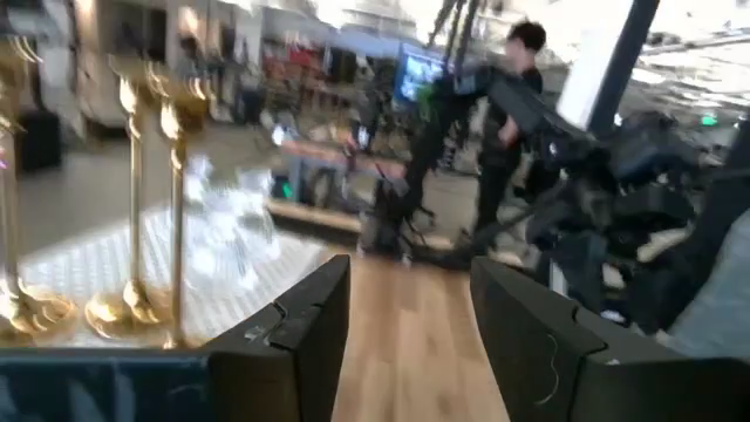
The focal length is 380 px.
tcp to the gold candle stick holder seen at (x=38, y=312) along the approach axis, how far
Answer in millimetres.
147 millimetres
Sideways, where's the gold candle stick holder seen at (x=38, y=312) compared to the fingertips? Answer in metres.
left: 0.269 metres
